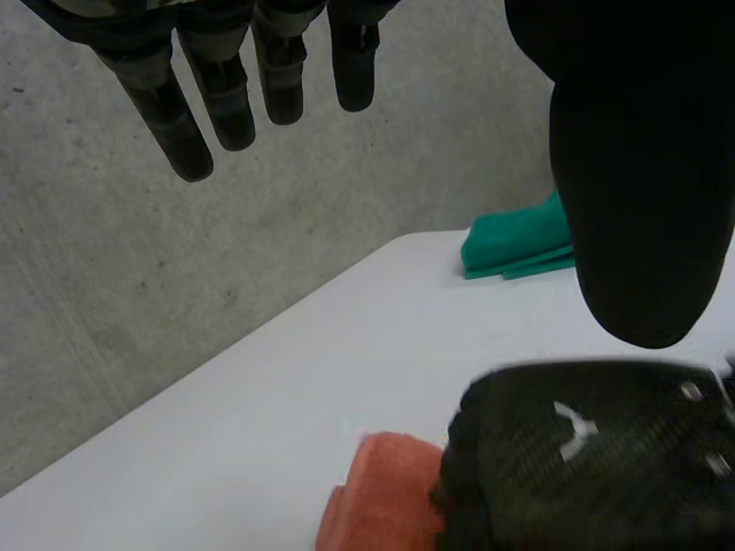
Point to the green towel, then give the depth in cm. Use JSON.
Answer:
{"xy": [517, 246], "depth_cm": 61.4}

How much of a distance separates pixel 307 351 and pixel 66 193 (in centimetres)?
37.1

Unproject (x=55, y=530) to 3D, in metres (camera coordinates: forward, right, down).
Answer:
(0.437, -0.305, 0.246)

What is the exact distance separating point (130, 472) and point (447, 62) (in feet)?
3.655

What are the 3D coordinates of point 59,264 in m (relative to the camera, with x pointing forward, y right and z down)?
(0.566, -0.392, -0.019)

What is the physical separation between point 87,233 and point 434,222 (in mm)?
766

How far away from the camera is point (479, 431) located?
0.641 feet

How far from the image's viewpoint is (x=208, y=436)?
50.3 centimetres

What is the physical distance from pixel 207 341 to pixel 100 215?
0.240 meters

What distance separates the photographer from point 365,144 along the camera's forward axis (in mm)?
948

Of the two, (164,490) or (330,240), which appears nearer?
(164,490)

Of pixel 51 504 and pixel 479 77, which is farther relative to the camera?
pixel 479 77

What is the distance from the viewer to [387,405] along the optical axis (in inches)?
17.83

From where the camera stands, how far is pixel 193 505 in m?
0.405

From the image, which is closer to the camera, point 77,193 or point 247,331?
point 77,193

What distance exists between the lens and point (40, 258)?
55.3 centimetres

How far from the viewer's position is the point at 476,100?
49.39 inches

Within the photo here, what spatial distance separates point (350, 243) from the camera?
36.51 inches

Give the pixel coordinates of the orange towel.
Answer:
[379, 495]
